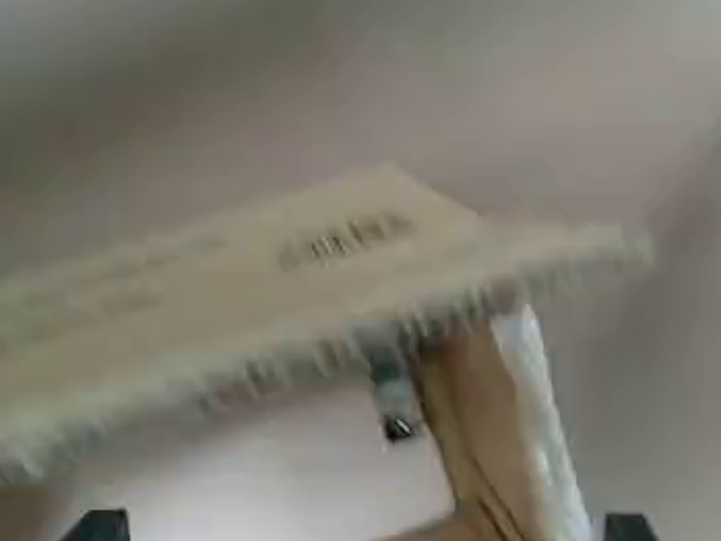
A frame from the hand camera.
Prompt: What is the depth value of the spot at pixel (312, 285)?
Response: roughly 24.1cm

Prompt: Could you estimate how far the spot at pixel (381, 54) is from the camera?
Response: roughly 46.1cm

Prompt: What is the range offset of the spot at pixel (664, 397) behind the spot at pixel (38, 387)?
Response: roughly 32.9cm

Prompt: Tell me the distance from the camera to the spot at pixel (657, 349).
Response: roughly 53.1cm

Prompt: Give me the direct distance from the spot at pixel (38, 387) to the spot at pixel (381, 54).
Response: roughly 30.9cm

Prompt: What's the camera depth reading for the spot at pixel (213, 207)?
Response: roughly 46.7cm

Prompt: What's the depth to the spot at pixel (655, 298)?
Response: roughly 52.2cm

